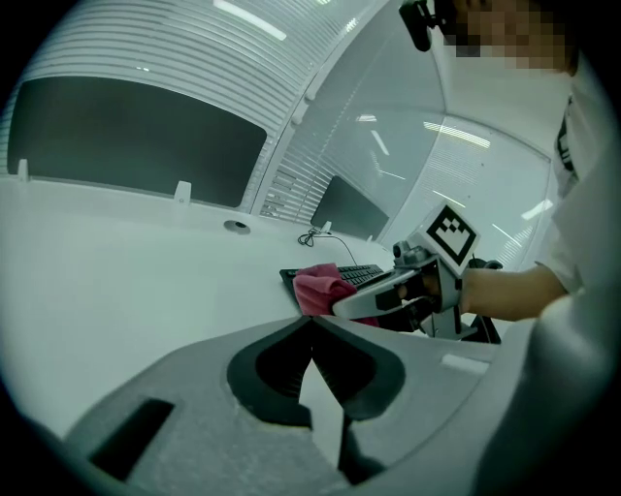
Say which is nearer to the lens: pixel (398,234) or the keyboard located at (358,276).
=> keyboard located at (358,276)
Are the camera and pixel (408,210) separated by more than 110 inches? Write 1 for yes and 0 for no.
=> 0
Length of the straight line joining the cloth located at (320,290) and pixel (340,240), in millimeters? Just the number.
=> 567
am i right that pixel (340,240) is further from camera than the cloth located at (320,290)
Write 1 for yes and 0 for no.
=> 1
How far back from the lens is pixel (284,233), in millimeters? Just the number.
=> 457
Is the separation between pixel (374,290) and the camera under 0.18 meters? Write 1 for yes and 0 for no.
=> 1
